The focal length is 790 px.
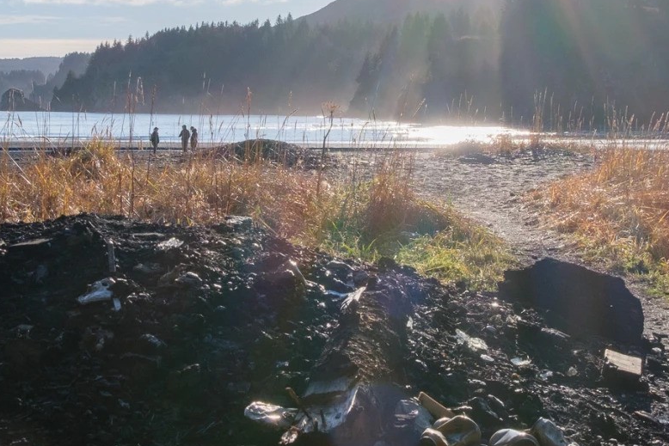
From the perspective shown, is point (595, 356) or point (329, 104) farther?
point (329, 104)

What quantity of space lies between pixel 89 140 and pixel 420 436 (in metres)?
8.35

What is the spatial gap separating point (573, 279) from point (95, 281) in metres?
3.28

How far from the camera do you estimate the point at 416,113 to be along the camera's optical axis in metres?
13.2

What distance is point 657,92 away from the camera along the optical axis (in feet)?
239

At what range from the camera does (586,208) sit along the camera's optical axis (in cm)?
1099

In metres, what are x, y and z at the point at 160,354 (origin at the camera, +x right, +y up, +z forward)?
(-0.72, -0.54, 3.39)

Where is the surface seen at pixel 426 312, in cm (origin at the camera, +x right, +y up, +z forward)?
(52, -50, 450)

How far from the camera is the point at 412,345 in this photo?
12.6 feet

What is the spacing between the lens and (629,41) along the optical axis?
7706 cm

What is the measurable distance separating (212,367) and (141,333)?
35 cm

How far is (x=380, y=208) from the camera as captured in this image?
9.33 m

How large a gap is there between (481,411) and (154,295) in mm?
1550

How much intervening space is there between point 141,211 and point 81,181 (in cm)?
149

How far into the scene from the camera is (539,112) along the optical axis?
18288 mm

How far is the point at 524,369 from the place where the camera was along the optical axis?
4.10m

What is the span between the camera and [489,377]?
380 cm

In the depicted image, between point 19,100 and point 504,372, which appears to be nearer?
point 504,372

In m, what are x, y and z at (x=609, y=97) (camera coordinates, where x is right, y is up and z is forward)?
(24.70, 11.31, 69.68)

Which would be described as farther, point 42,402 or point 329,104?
point 329,104

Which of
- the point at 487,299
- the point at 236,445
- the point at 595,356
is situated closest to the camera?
the point at 236,445

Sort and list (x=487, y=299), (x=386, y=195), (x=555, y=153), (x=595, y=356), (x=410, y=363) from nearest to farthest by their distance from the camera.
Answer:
(x=410, y=363) → (x=595, y=356) → (x=487, y=299) → (x=386, y=195) → (x=555, y=153)

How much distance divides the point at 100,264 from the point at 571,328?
3023 mm
